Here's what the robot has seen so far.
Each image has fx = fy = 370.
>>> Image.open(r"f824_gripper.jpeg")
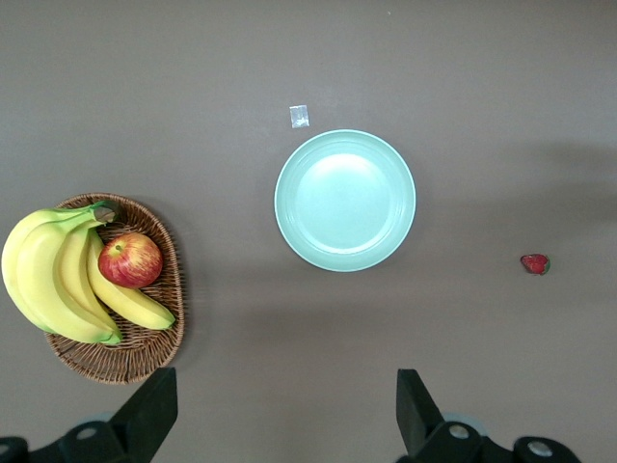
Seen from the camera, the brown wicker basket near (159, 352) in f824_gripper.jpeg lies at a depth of 55 centimeters.
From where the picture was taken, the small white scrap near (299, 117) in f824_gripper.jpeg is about 53 centimeters away.
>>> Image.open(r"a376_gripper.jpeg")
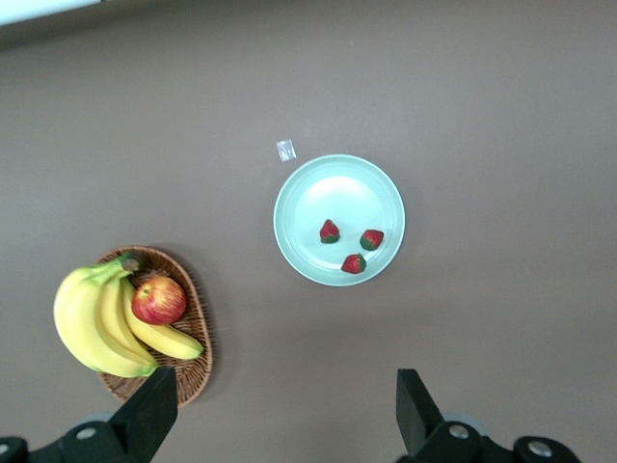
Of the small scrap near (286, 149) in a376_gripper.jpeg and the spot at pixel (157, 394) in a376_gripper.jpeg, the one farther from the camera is the small scrap near (286, 149) in a376_gripper.jpeg.
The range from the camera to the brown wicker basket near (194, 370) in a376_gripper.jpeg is 62 centimeters.
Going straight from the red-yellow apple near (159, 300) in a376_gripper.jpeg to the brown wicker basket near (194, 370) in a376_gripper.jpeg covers 15 centimeters.
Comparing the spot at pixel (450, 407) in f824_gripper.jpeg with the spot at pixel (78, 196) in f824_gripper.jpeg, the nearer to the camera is the spot at pixel (78, 196) in f824_gripper.jpeg.
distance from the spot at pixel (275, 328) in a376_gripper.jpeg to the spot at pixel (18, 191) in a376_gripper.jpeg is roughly 50 centimeters
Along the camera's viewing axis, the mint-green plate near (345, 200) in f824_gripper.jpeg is 54 centimeters out.
